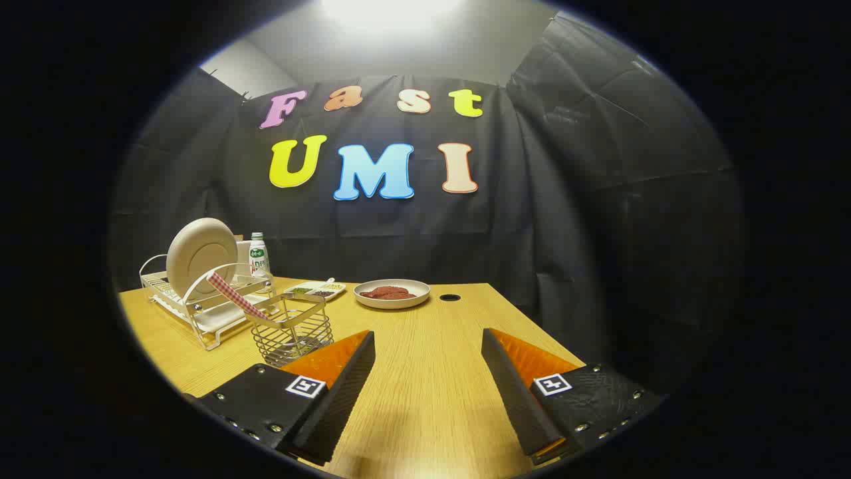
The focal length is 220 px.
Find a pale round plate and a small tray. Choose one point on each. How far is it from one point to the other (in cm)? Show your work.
Pale round plate: at (417, 288), depth: about 58.5 cm
Small tray: at (314, 288), depth: about 55.2 cm
Offset in the image plane: about 29.6 cm
Depth offset = 58.5 - 55.2 = 3.3 cm
Distance = sqrt(offset in the image plane^2 + depth offset^2) = sqrt(29.6^2 + 3.3^2) = 29.8 cm
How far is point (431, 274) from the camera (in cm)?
85.9
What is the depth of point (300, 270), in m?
0.818
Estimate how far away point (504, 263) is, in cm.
87.3
